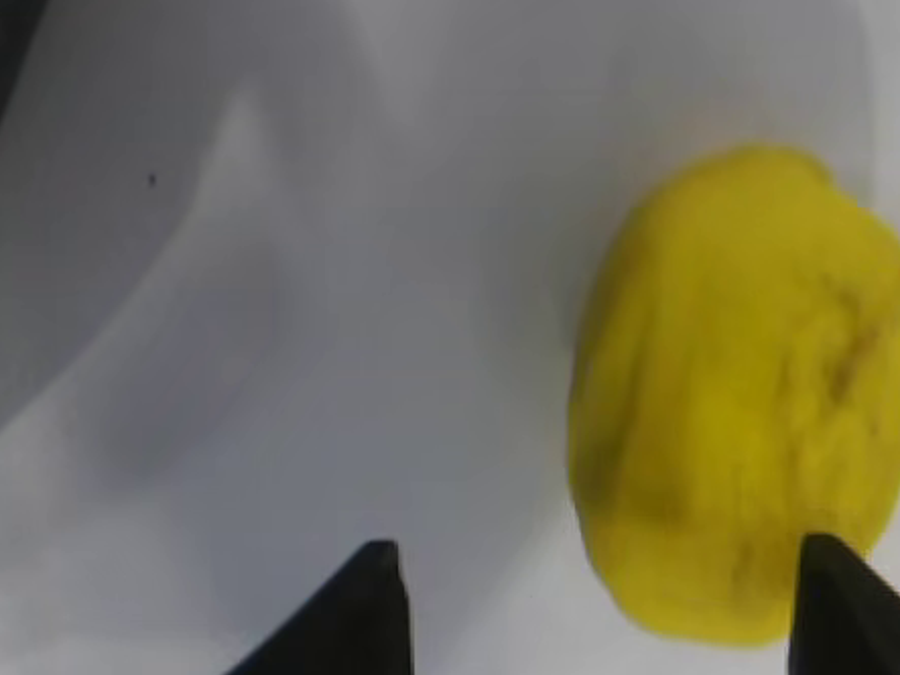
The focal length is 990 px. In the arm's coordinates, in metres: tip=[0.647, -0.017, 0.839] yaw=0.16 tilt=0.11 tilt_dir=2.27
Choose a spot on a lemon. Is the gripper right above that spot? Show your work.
Lemon: at (744, 421)
Spot straight below the gripper: (595, 563)
Error right in the picture ≈ 0.019 m
Error up in the picture ≈ 0.021 m
Picture right, in the arm's axes = (cos(yaw), sin(yaw)) = (cos(0.16), sin(0.16)) = (0.987, 0.159)
Picture up, in the arm's axes = (-sin(yaw), cos(yaw)) = (-0.159, 0.987)
Move = error right * picture right + error up * picture up = 0.019 * (0.987, 0.159) + 0.021 * (-0.159, 0.987) = (0.015, 0.024) m
Goal = tip + move = (0.647, -0.017) + (0.015, 0.024) = (0.662, 0.007) m
Length of the move = sqrt(0.015^2 + 0.024^2) = 0.028 m
Lined up (within 0.02 m)? 0.028 >= 0.02, so no
